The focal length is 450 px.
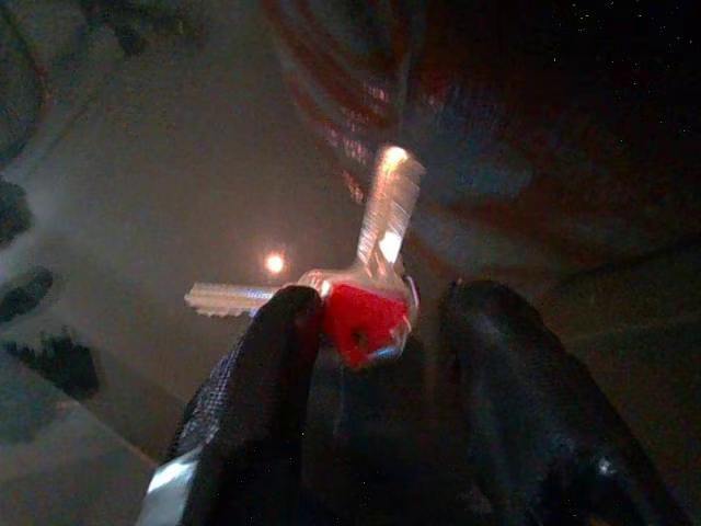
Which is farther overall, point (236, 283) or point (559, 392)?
point (236, 283)

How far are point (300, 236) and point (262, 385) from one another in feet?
0.225

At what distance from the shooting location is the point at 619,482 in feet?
0.177

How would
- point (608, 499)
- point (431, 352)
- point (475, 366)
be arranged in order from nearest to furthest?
point (608, 499) → point (475, 366) → point (431, 352)

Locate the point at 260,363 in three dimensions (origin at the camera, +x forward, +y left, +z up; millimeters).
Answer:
(70, 14, -17)

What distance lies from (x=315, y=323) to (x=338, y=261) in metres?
0.031

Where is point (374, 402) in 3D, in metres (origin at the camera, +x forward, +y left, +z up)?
(0.110, -0.006, -0.036)

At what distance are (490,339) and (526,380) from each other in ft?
0.035

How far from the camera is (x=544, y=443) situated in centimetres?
6.0

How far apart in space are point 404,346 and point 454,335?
0.073 ft

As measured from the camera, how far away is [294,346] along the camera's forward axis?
7.7cm

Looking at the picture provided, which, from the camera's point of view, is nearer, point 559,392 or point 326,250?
point 559,392

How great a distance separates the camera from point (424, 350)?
4.45 inches

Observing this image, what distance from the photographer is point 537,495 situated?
0.061m

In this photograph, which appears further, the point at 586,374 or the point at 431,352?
the point at 431,352

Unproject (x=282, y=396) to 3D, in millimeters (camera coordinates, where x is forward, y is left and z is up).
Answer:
(68, 10, -21)

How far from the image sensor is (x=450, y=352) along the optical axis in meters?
0.107

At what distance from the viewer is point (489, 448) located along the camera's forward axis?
0.241 feet

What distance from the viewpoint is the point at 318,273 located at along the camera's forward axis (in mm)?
119

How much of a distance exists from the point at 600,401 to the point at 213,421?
0.179 feet

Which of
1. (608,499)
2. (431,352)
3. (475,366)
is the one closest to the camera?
(608,499)

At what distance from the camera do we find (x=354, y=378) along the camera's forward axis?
0.111 meters
